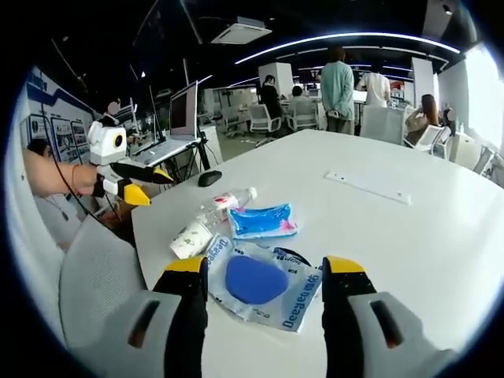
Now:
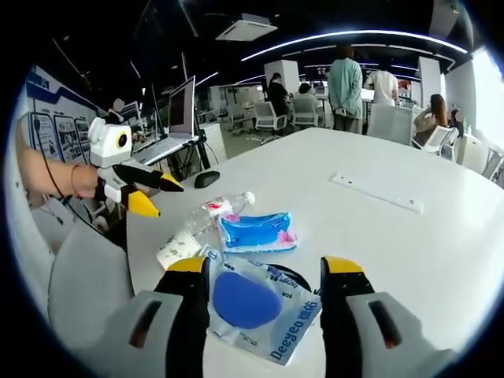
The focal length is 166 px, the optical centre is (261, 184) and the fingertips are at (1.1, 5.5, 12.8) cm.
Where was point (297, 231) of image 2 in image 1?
[297, 220]
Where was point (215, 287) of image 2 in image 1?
[227, 270]
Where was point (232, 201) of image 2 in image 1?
[238, 196]
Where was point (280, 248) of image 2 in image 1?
[283, 234]
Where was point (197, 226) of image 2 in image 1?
[207, 218]
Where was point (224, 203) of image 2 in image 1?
[231, 198]
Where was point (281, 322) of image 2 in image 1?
[289, 295]
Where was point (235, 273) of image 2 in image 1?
[245, 256]
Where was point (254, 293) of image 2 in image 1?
[263, 272]
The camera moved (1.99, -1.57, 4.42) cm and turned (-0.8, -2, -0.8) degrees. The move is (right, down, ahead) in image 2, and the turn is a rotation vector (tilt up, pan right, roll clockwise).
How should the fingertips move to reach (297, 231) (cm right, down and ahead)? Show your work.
Same point in image 1: (297, 220)
Lens distortion: small
Without the rotation = (297, 220) rotated by (0.8, 2, 0.8) degrees = (303, 218)
Shift in y = 218 - 231 = -13 px
Pixels from centre = 218 - 184 = 34 px
Depth = (focal length * move down - pixels from centre * move ahead) / shift = (166 * (-1.57) - 34 * 4.42) / (-13) = (-260.62 - 150.28) / (-13) = -410.9 / (-13) = 31.6 cm
Right of the camera ~ 7.3 cm
Down from the camera ~ 9.3 cm
From the fingertips = (right, down, depth) - fingertips = (7.3, 9.3, 31.6) - (1.1, 5.5, 12.8) = (6.2, 3.8, 18.8) cm
Between the fingers? no
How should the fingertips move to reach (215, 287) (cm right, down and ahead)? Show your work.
Same point in image 1: (227, 270)
Lens distortion: too large to triangulate
Depth by eye ~ 21.3 cm
Right of the camera ~ -7.0 cm
Down from the camera ~ 15.8 cm
From the fingertips = (right, down, depth) - fingertips = (-7.0, 15.8, 21.3) - (1.1, 5.5, 12.8) = (-8.1, 10.3, 8.5) cm
Between the fingers? no
